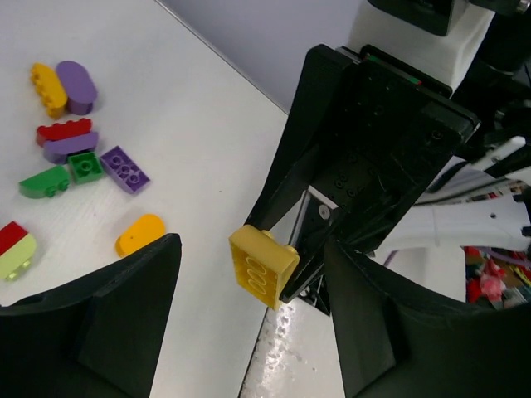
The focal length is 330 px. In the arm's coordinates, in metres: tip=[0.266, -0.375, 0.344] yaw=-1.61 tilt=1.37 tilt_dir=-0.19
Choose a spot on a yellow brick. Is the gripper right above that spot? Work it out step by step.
Yellow brick: at (264, 264)
Where the gripper would land: (239, 246)
Error right in the image ≈ 0.011 m
Error up in the image ≈ -0.009 m
Image right, in the arm's axes = (cos(yaw), sin(yaw)) = (cos(-1.61), sin(-1.61)) = (-0.039, -0.999)
Image up, in the arm's axes = (-sin(yaw), cos(yaw)) = (0.999, -0.039)
Move = error right * image right + error up * image up = 0.011 * (-0.039, -0.999) + (-0.009) * (0.999, -0.039) = (-0.009, -0.011) m
New position = tip + move = (0.266, -0.375) + (-0.009, -0.011) = (0.257, -0.386) m
Distance to move = sqrt((-0.009)^2 + (-0.011)^2) = 0.014 m
Lined up (within 0.02 m)? 0.014 < 0.02, so yes
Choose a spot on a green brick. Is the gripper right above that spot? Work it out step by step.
Green brick: at (85, 165)
Where the gripper would land: (239, 246)
Error right in the image ≈ -0.061 m
Error up in the image ≈ 0.169 m
Image right, in the arm's axes = (cos(yaw), sin(yaw)) = (cos(-1.61), sin(-1.61)) = (-0.039, -0.999)
Image up, in the arm's axes = (-sin(yaw), cos(yaw)) = (0.999, -0.039)
Move = error right * image right + error up * image up = -0.061 * (-0.039, -0.999) + 0.169 * (0.999, -0.039) = (0.171, 0.054) m
New position = tip + move = (0.266, -0.375) + (0.171, 0.054) = (0.437, -0.321) m
Distance to move = sqrt(0.171^2 + 0.054^2) = 0.179 m
Lined up (within 0.02 m)? 0.179 >= 0.02, so no
